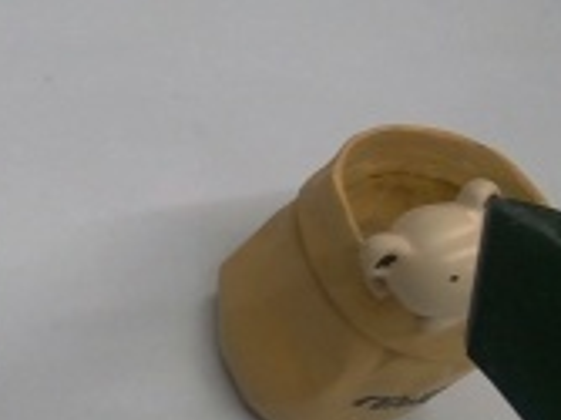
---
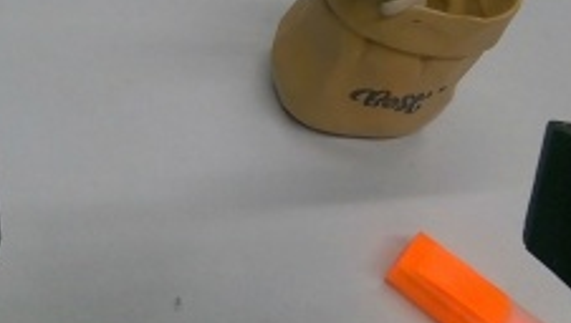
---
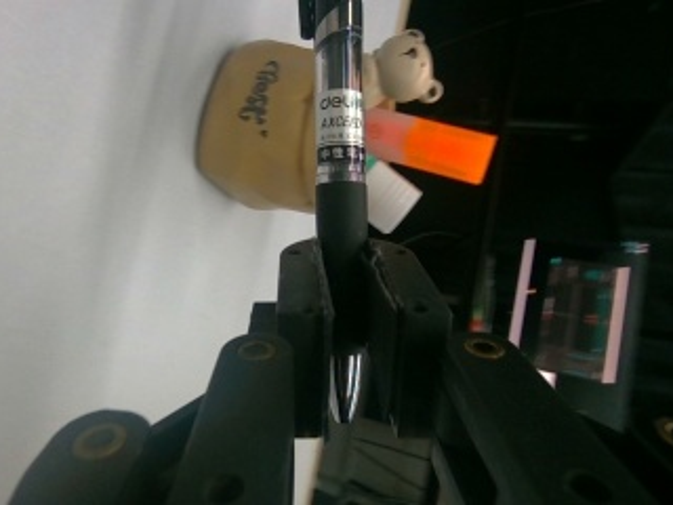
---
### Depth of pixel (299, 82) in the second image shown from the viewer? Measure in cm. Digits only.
23.6

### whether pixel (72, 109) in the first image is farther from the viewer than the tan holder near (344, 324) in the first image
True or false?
True.

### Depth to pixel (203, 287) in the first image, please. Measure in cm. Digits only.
25.4

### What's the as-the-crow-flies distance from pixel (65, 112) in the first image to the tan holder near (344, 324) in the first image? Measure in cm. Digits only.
14.6

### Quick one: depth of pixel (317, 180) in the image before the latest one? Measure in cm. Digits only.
24.0

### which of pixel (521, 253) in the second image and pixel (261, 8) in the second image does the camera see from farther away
pixel (261, 8) in the second image

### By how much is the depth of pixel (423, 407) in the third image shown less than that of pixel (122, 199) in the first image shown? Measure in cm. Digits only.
19.3

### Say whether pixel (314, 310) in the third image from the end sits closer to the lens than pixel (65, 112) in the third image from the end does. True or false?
True.

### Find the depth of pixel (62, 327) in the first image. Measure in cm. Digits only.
22.2

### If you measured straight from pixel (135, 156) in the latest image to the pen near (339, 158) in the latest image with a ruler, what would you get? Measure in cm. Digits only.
12.4

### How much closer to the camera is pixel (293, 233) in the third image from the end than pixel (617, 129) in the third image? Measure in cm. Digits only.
170.7

